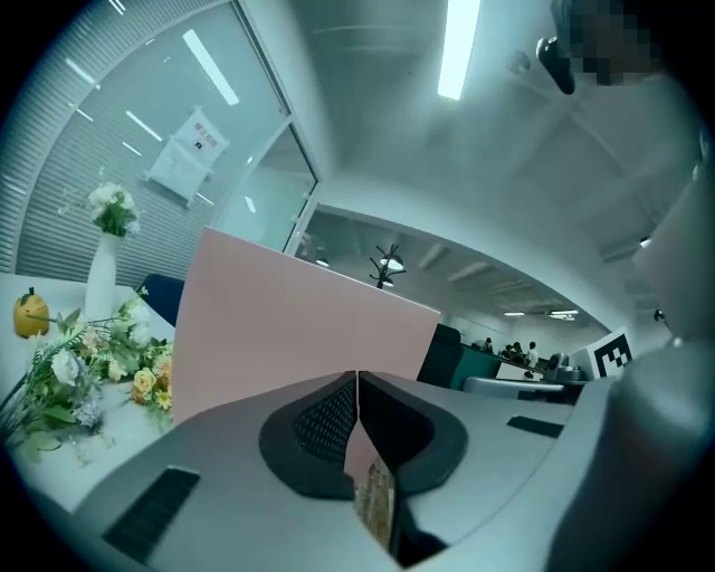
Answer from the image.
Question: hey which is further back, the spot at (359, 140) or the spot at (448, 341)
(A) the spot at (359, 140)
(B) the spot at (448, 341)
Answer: A

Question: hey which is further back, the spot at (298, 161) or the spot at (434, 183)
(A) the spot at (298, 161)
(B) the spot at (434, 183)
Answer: B

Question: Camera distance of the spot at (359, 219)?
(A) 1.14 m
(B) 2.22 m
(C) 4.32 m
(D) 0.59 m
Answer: B

